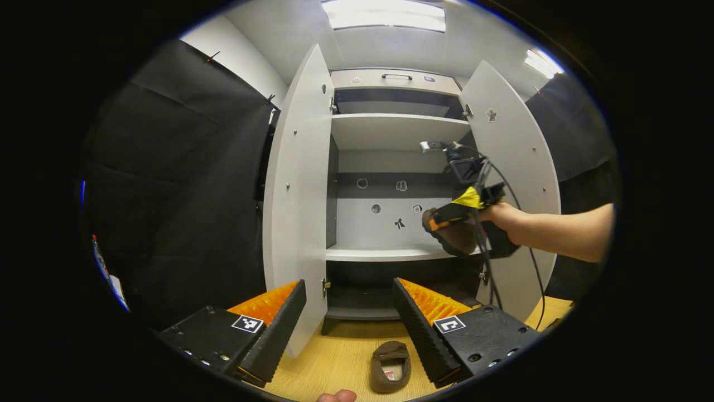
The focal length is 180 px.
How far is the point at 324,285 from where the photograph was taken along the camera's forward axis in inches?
18.06

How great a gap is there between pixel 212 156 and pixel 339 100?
2.221 ft

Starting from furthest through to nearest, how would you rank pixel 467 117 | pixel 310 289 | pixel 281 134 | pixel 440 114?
pixel 440 114, pixel 467 117, pixel 310 289, pixel 281 134

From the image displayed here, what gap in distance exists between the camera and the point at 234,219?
0.729 meters

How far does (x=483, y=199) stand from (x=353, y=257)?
348 mm

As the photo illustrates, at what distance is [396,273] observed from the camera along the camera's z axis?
0.726 m

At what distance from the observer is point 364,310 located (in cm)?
52.2

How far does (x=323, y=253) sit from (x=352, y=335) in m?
0.395

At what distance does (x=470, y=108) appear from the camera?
1.532 ft

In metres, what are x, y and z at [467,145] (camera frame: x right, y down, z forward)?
(0.435, -0.254, 0.561)

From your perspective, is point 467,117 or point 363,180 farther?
point 363,180

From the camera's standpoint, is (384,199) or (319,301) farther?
(384,199)

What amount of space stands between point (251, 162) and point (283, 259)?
34.54 inches

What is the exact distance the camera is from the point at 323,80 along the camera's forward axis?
432 millimetres

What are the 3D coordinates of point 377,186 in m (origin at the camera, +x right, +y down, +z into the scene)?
(0.094, -0.081, 0.771)

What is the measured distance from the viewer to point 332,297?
605mm

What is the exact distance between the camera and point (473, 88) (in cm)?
40.9

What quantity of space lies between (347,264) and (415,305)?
682 mm

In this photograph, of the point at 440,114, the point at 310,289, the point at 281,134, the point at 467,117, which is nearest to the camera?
the point at 281,134

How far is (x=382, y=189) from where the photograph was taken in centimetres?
76.8

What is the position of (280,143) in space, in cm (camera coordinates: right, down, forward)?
(-11.0, -9.9, 22.9)

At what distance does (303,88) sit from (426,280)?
90.5 cm

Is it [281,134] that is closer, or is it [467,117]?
[281,134]
